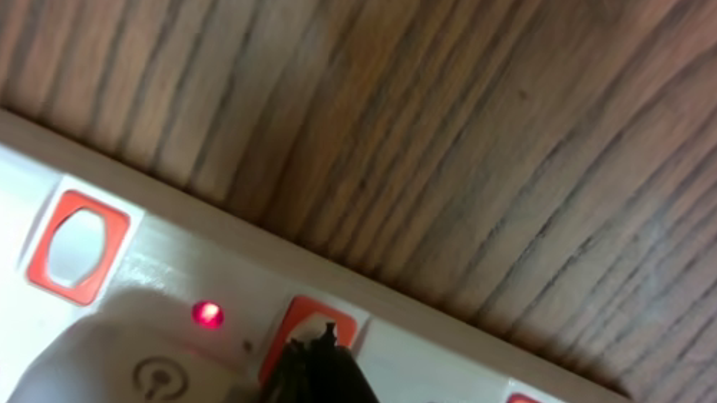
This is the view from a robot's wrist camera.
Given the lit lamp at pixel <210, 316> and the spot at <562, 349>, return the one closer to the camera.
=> lit lamp at pixel <210, 316>
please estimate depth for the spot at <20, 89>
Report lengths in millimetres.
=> 107
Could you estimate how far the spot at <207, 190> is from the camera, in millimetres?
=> 114
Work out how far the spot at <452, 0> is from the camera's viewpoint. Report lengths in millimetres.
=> 101
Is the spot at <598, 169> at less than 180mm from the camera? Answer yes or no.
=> Yes
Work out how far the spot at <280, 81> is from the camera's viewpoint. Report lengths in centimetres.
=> 10.6
